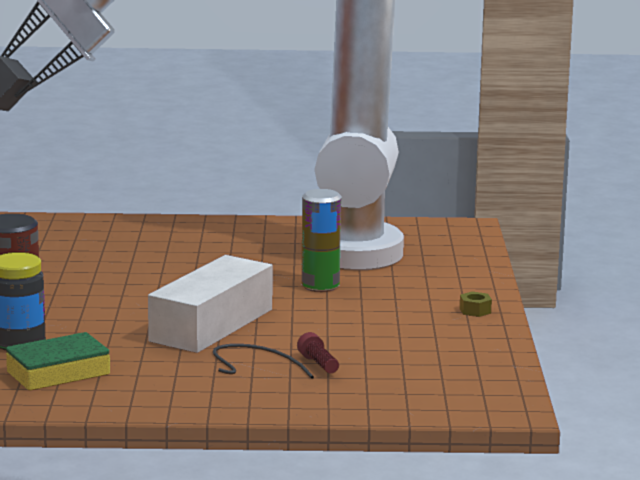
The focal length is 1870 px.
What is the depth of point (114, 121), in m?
5.925
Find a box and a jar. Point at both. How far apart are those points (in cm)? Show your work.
Box: at (209, 303), depth: about 235.0 cm
Jar: at (21, 300), depth: about 231.4 cm
Gap across the image: about 23.0 cm
Depth gap = 235.0 - 231.4 = 3.6 cm
Straight-line distance = sqrt(gap across the image^2 + depth gap^2) = sqrt(23.0^2 + 3.6^2) = 23.3 cm
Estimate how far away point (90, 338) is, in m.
2.299
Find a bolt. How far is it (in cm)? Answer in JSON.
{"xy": [317, 352], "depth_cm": 229.3}
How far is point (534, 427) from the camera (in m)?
2.145
